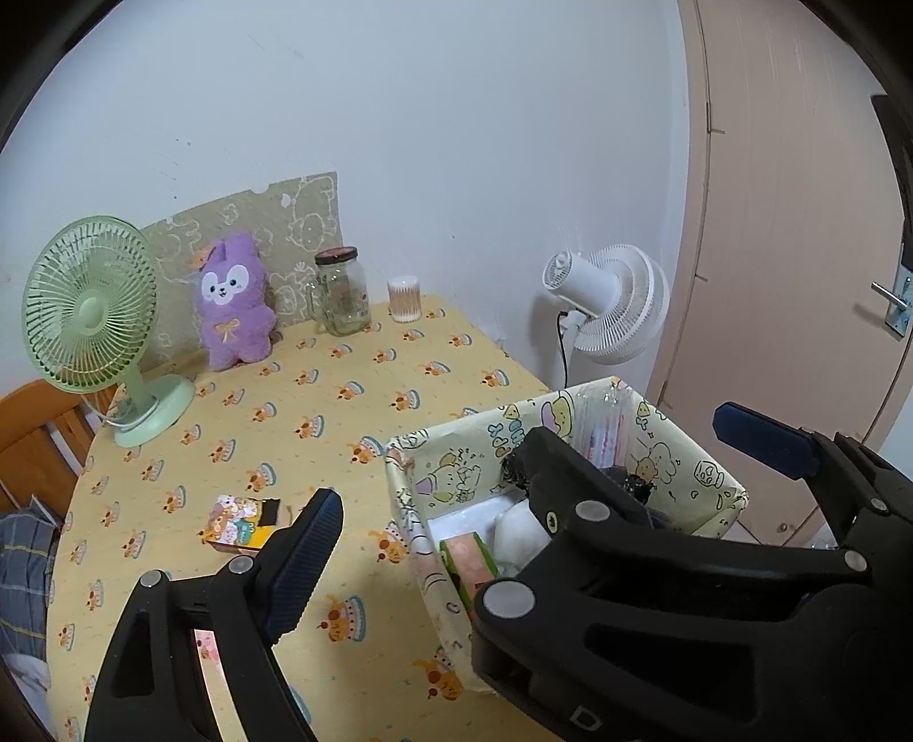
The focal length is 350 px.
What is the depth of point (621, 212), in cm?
81.8
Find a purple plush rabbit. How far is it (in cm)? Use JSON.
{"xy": [231, 300], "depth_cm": 45.8}
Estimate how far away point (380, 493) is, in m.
0.307
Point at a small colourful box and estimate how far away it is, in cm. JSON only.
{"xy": [240, 523], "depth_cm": 24.2}
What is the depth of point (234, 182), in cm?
42.7
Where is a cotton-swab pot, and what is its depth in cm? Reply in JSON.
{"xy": [405, 300], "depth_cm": 58.4}
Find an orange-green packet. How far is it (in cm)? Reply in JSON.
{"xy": [471, 568], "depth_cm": 18.3}
